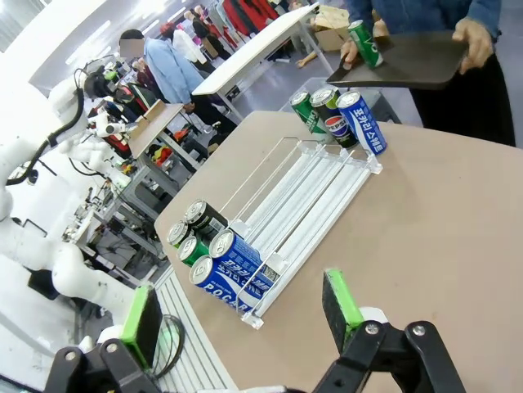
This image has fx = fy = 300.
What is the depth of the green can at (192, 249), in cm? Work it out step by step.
True size ≈ 5.0 cm
Endpoints: (181, 261), (201, 241)
Size in the image = √((201 - 181)² + (261 - 241)²) = 28 px
Depth = focal length × true size / size in the image = 300 × 5.0 / 28 = 53.6 cm
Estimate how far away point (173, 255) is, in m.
0.830
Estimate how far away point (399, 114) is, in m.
1.907
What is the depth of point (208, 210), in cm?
58.1
